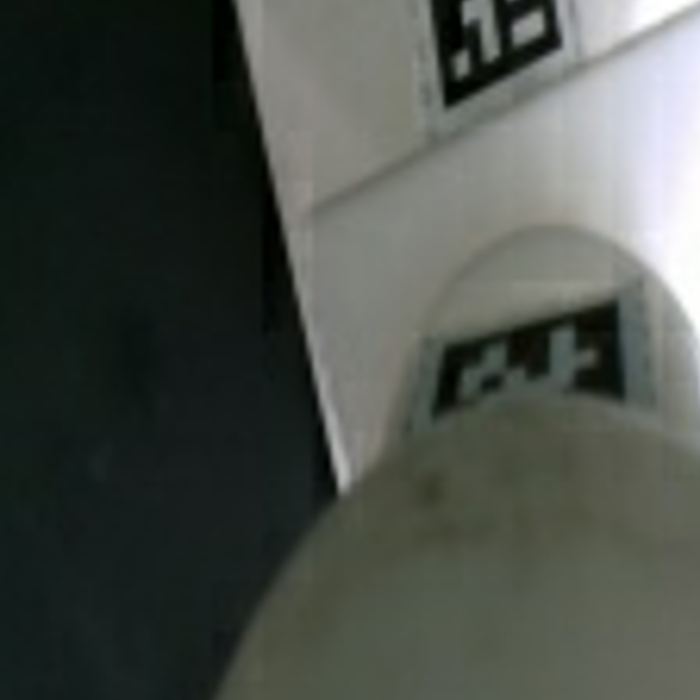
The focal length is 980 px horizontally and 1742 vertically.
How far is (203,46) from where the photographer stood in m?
0.190

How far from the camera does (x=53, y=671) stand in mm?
216

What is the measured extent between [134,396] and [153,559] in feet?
0.066

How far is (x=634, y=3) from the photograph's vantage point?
0.162m

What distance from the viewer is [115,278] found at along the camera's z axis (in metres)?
0.199

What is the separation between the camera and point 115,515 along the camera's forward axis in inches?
8.20

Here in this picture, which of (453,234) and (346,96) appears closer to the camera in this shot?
(453,234)

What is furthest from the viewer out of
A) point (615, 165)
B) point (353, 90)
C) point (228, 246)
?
point (228, 246)

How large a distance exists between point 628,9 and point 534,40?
0.053 feet

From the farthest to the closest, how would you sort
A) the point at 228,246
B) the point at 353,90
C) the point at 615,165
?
the point at 228,246
the point at 353,90
the point at 615,165

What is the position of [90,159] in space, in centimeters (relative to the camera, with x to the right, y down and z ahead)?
(-4.8, -2.0, 19.5)

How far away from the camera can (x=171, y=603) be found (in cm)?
21.1

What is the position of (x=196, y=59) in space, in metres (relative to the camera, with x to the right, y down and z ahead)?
(-0.028, -0.030, 0.190)

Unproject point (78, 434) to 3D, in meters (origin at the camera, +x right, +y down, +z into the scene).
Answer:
(-0.054, 0.010, 0.206)

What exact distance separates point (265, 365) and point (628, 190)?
9.3cm

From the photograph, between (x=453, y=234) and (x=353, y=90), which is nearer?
(x=453, y=234)

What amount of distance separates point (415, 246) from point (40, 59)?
9.4cm

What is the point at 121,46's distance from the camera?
0.191 m

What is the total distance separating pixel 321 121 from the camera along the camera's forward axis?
0.578ft

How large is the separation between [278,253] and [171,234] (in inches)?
0.80

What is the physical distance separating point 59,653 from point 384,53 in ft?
0.335

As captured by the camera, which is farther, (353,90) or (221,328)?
(221,328)

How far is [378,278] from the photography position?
0.131m
